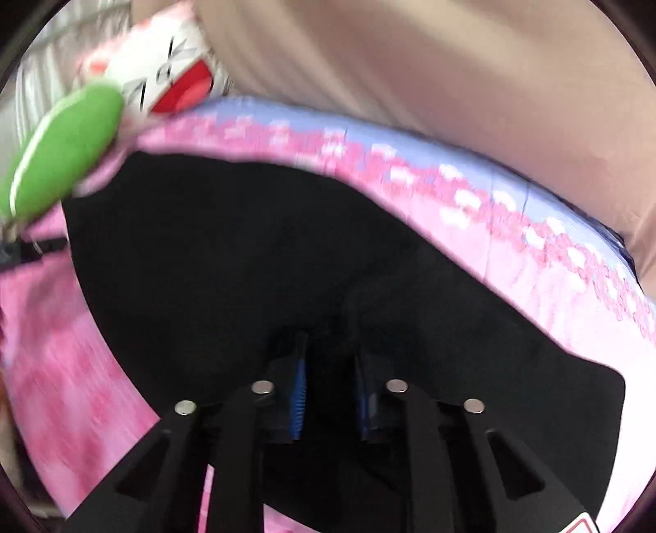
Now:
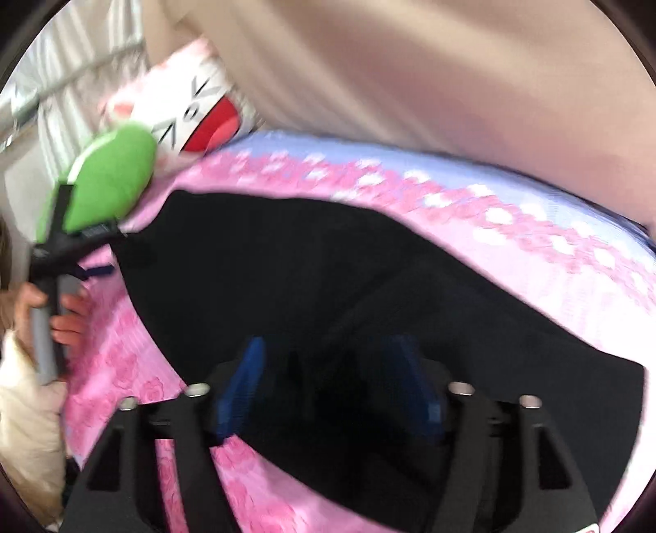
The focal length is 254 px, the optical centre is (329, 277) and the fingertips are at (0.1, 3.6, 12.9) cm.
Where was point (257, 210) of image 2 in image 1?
[214, 175]
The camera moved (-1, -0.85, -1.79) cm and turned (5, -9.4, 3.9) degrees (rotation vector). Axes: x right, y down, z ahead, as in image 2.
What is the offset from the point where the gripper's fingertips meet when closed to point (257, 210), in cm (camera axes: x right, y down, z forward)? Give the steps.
Same point in image 1: (214, 175)
Lens distortion: too large to triangulate
Estimated depth ≈ 27.1 cm
Right of the camera ≈ -8.1 cm
Down from the camera ≈ -7.6 cm
Offset = (right, down, depth) - fingertips = (-8.1, -7.6, 27.1) - (0.1, 3.6, 12.9) = (-8.2, -11.2, 14.2) cm
Between the fingers? no
